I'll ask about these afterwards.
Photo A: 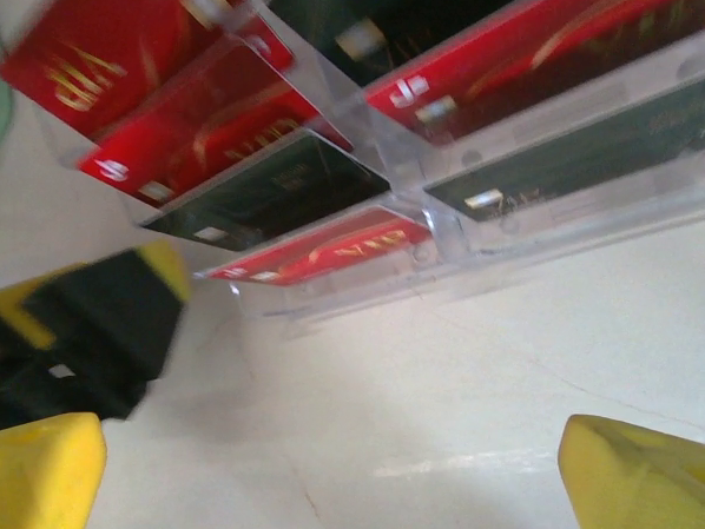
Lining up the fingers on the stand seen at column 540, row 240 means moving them 78 millimeters to the right and 5 millimeters up.
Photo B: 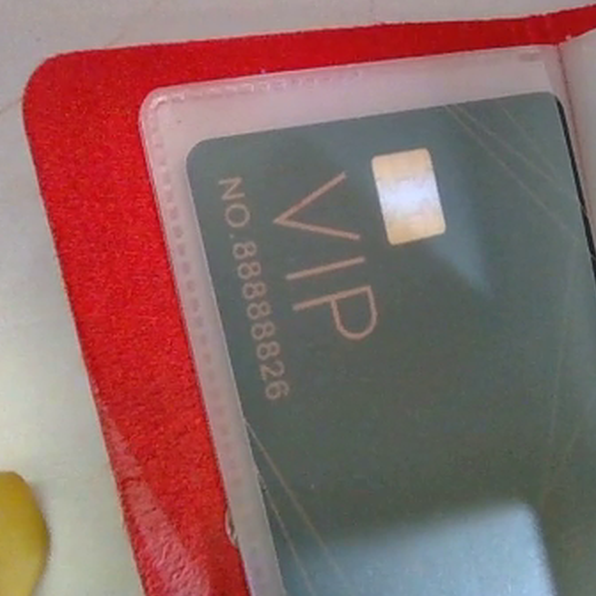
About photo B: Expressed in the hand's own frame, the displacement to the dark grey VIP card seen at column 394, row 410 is 3 millimeters to the right, 13 millimeters up and 4 millimeters forward.
